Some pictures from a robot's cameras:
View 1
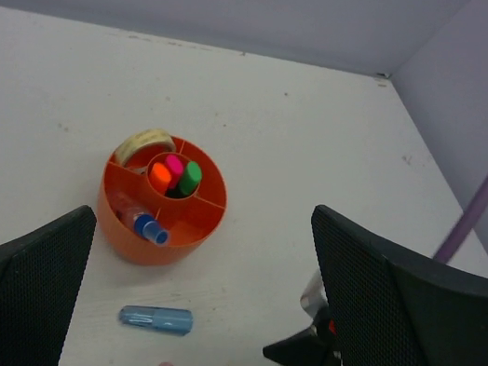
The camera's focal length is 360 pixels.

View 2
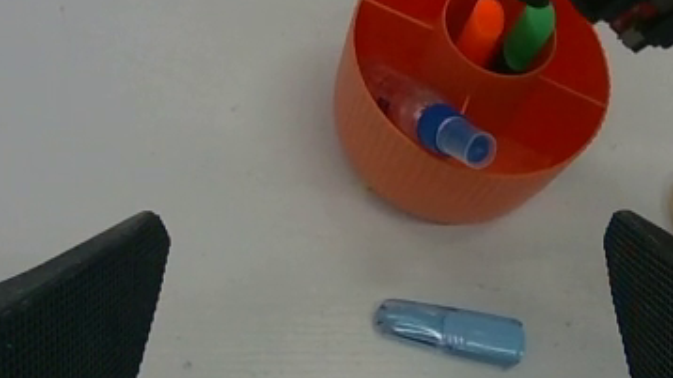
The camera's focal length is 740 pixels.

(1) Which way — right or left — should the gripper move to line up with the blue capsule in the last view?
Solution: right
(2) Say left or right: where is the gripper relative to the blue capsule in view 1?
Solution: right
